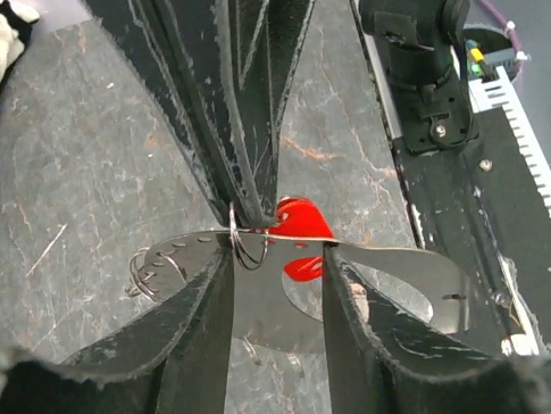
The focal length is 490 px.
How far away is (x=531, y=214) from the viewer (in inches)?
16.76

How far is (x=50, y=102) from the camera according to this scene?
0.661 meters

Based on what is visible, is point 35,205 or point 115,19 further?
point 35,205

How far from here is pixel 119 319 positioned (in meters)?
0.486

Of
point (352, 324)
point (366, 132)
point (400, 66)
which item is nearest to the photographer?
point (352, 324)

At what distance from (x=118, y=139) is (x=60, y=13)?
12.00 inches

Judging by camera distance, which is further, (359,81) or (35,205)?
(35,205)

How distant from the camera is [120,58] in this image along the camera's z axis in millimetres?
666

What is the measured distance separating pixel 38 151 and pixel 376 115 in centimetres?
42.3

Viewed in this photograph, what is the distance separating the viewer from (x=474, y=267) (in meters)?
0.418

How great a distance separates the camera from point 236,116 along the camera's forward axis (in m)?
0.110

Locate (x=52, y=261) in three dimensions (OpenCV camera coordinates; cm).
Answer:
(-24.3, 5.9, 54.0)

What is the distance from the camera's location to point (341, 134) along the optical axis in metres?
0.517

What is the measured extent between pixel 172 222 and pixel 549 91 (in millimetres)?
404

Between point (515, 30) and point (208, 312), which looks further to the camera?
point (515, 30)

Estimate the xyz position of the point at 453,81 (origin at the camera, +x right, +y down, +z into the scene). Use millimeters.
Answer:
(181, -128, 493)

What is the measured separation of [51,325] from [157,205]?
6.35 inches

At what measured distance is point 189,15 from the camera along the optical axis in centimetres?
9.7

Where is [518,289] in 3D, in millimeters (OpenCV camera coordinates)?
(200, 68, 401)

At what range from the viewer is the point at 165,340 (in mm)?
83

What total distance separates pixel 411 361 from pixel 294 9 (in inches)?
4.00

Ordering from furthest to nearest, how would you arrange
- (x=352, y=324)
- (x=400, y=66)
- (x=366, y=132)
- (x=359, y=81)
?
(x=359, y=81) → (x=366, y=132) → (x=400, y=66) → (x=352, y=324)

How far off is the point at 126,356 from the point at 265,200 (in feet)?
0.200
